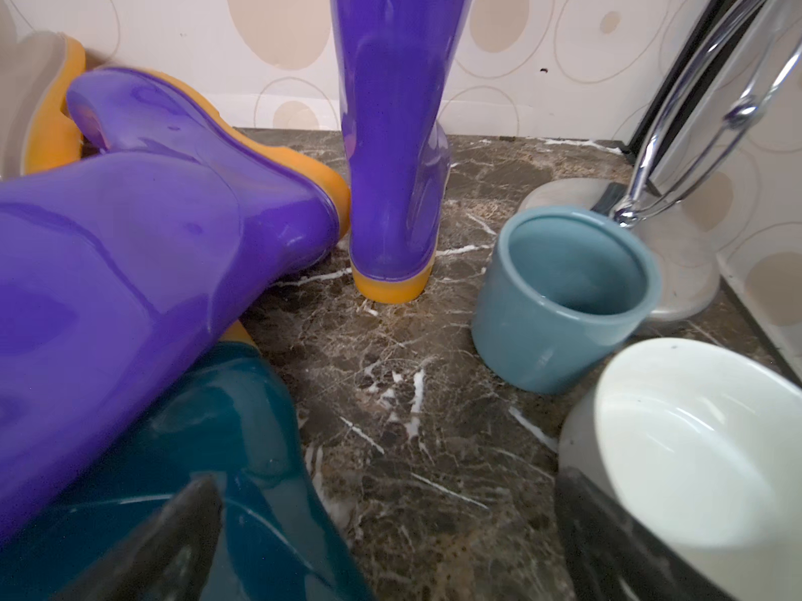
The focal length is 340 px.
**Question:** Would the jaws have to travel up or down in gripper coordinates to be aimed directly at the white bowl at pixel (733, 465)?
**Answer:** down

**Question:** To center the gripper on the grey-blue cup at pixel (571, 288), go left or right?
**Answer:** right

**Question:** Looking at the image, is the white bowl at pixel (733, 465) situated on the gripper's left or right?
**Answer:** right

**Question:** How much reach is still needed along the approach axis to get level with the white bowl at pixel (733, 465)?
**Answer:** 2.1 in

